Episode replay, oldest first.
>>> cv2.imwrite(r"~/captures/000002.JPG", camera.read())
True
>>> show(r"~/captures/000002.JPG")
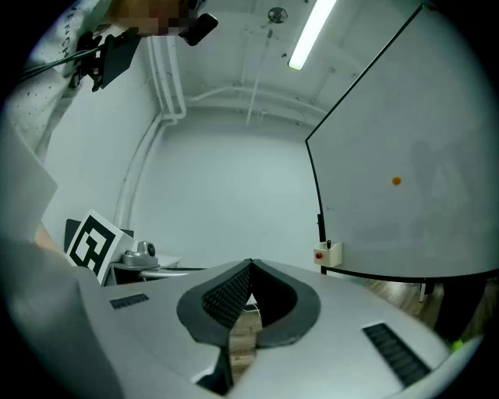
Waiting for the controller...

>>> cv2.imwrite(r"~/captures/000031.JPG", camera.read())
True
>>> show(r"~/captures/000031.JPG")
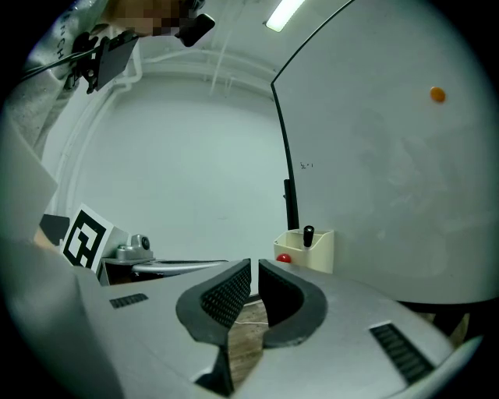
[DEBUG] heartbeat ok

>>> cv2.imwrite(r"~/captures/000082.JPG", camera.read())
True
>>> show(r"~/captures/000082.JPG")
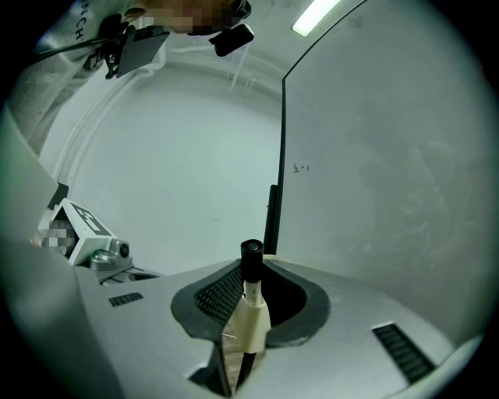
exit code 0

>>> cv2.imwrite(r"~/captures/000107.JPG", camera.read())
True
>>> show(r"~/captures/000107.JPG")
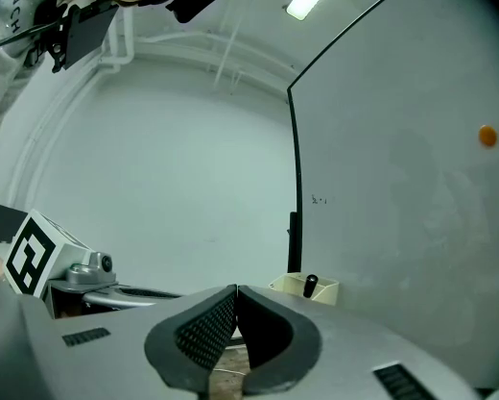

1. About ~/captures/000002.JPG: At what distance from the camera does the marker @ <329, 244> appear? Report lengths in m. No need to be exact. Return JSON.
{"estimate_m": 0.5}
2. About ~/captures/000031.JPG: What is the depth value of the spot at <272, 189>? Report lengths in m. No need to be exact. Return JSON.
{"estimate_m": 1.6}
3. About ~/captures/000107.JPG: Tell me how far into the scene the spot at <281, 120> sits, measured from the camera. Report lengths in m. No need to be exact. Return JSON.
{"estimate_m": 2.0}
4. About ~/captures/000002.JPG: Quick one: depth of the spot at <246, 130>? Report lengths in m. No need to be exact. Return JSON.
{"estimate_m": 1.9}
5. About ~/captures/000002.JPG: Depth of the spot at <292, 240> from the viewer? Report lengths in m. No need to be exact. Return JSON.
{"estimate_m": 1.7}
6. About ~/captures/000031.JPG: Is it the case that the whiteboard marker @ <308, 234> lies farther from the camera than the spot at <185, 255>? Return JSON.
{"estimate": false}
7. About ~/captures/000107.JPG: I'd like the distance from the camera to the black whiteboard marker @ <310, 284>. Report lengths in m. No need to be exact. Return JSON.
{"estimate_m": 0.2}
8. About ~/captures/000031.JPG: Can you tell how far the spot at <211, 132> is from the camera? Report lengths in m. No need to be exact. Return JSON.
{"estimate_m": 1.3}
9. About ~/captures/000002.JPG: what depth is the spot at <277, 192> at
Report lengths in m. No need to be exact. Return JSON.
{"estimate_m": 1.8}
